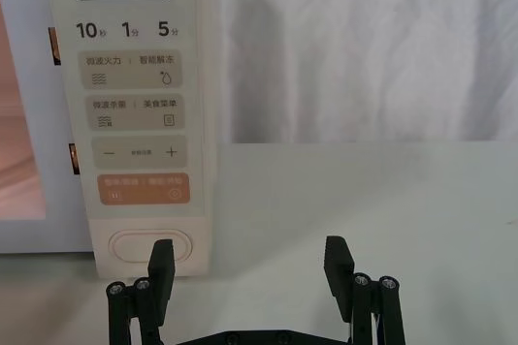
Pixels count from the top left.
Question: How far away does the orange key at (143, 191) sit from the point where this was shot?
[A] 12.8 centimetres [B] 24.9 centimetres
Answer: B

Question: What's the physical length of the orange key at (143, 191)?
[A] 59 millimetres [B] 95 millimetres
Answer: A

